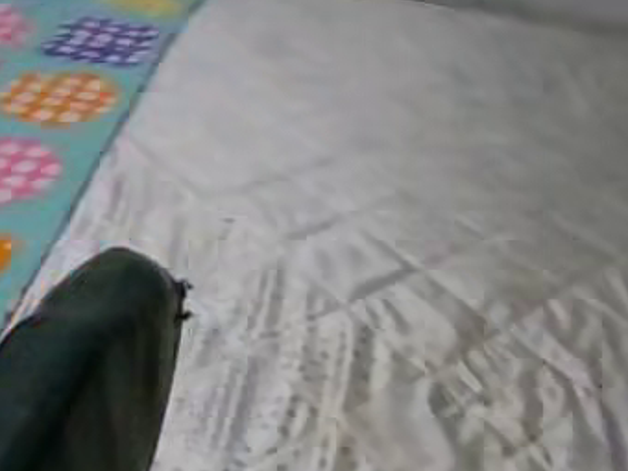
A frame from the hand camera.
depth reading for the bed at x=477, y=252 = 27.5 in
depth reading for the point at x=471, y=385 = 21.9 in
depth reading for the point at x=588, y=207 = 31.0 in
